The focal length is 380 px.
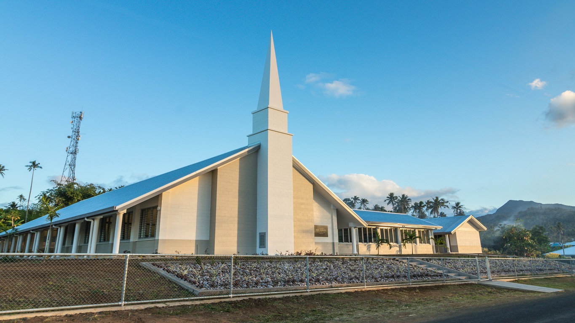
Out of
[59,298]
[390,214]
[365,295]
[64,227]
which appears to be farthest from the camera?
[390,214]

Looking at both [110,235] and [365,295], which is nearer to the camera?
[365,295]

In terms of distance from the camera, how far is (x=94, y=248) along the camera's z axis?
18375mm

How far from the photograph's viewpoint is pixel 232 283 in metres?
11.8

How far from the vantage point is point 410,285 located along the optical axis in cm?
1545

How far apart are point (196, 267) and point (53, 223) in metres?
14.7

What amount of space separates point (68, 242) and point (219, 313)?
2282cm

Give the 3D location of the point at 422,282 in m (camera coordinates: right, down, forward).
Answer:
(5.86, 5.25, 16.42)

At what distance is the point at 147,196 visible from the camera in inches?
677

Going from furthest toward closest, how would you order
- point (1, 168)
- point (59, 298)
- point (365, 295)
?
point (1, 168)
point (365, 295)
point (59, 298)

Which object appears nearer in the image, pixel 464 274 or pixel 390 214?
pixel 464 274

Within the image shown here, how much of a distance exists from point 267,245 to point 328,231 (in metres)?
6.22

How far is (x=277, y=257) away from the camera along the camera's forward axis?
15172 millimetres

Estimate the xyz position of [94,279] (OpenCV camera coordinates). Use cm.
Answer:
(-560, 343, 1100)

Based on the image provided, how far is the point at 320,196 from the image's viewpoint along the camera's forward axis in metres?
25.8

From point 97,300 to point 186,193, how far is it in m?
10.9

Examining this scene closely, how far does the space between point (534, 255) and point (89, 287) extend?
55.2m

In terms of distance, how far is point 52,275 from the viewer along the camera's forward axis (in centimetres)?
1130

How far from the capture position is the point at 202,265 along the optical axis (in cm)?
1377

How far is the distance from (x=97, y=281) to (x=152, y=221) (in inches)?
351

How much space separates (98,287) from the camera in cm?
1007

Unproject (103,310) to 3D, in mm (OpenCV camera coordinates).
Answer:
(-4034, 3264, 8305)

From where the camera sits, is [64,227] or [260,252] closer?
[260,252]
